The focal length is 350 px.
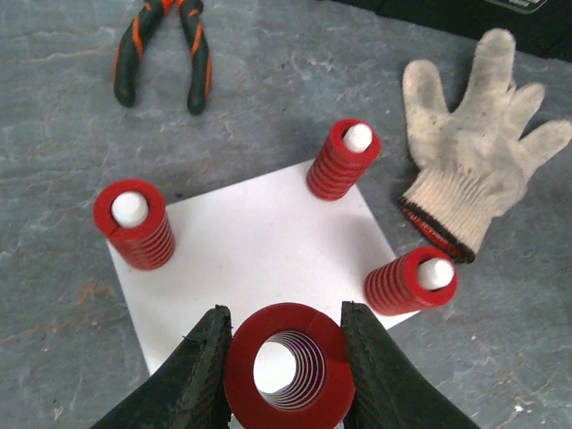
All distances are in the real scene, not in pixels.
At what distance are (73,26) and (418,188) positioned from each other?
281 millimetres

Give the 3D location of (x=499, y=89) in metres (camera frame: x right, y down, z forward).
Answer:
(0.162, -0.111, 0.292)

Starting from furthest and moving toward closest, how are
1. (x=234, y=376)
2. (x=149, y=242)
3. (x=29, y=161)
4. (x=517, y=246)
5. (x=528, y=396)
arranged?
(x=517, y=246) → (x=528, y=396) → (x=29, y=161) → (x=149, y=242) → (x=234, y=376)

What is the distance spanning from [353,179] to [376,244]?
0.050 metres

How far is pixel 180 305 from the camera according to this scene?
0.622ft

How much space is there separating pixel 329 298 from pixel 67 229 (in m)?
0.161

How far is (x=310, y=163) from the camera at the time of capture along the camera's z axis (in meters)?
0.242

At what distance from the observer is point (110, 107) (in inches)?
9.39

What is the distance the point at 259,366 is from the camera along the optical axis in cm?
19.2

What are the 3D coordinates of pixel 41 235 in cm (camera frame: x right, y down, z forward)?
(-15.2, 0.7, 19.9)

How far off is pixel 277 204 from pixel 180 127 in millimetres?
92

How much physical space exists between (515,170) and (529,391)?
0.158 meters

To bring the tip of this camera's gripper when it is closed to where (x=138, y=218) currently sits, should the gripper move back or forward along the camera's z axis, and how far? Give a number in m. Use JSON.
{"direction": "forward", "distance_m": 0.049}

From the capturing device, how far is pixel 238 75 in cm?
27.5

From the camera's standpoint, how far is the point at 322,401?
0.080 m

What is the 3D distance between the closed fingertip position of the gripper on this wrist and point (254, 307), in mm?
108

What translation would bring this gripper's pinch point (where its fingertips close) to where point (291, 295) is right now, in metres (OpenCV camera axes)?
(-0.007, 0.009, 0.112)

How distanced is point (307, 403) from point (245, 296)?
12.3 cm

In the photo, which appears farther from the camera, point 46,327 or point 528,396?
point 528,396

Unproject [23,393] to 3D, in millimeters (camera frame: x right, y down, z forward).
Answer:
(-140, 84, 172)

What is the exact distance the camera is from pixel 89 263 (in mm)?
200

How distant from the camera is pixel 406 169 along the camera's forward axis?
28.1cm

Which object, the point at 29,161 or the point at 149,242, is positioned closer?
the point at 149,242

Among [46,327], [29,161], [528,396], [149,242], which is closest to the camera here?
[149,242]

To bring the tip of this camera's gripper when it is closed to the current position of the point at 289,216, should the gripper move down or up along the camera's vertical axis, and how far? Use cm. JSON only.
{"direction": "up", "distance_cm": 3.7}

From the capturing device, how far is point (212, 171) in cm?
24.0
